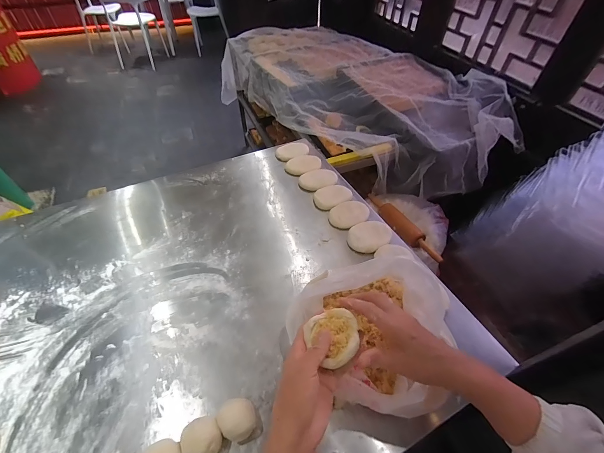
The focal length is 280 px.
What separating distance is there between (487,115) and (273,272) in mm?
915

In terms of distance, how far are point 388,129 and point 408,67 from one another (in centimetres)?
45.3

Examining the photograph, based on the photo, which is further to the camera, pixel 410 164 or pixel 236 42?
pixel 236 42

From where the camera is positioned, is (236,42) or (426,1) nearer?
(426,1)

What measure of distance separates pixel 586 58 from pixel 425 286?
0.946 m

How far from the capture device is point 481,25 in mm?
1088

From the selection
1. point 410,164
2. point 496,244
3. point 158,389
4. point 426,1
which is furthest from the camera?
point 426,1

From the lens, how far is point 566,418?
0.296 m

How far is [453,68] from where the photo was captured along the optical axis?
1.241 m

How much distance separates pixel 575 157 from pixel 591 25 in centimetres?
41.4

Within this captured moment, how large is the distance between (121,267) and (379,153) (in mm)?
786

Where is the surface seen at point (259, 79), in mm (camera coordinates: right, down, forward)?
(-200, -692, 1332)

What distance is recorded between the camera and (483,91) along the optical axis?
42.04 inches

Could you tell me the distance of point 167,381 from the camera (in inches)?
18.17

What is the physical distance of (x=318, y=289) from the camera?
478 mm

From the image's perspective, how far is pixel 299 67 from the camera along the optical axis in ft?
4.460

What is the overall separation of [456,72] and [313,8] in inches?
56.95

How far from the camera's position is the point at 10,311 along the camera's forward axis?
1.771 ft

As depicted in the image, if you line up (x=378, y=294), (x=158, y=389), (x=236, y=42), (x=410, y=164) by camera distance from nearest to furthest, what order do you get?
(x=378, y=294) < (x=158, y=389) < (x=410, y=164) < (x=236, y=42)

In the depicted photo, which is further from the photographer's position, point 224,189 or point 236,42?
point 236,42

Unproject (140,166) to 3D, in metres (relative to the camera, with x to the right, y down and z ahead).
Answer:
(-1.223, -0.453, 2.141)

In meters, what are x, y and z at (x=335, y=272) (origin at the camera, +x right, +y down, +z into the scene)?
(0.060, 0.083, 0.506)

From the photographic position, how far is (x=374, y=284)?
54.3 centimetres
